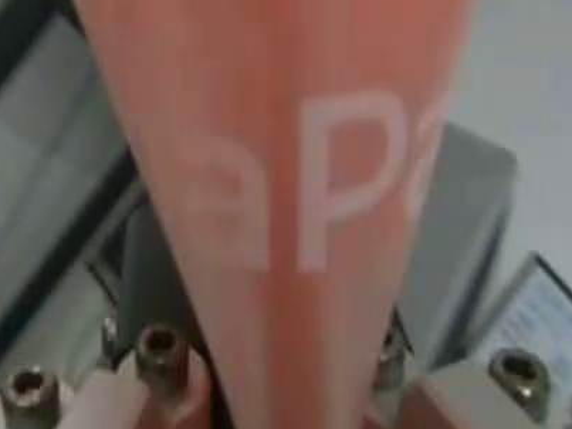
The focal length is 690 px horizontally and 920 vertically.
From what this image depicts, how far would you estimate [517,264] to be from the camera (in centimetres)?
250.9

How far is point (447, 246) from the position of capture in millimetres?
1303

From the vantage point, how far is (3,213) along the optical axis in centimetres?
113.2

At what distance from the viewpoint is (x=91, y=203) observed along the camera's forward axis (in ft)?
4.48

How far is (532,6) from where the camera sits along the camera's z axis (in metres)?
2.67

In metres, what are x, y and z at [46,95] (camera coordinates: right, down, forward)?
(-0.371, -0.136, 1.032)

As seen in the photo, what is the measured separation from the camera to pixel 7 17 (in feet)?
2.62

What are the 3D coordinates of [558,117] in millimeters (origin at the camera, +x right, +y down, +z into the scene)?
(946, -264, 2598)

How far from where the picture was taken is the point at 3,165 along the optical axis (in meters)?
1.05

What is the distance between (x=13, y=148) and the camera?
3.432 ft

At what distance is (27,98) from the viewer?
1000mm
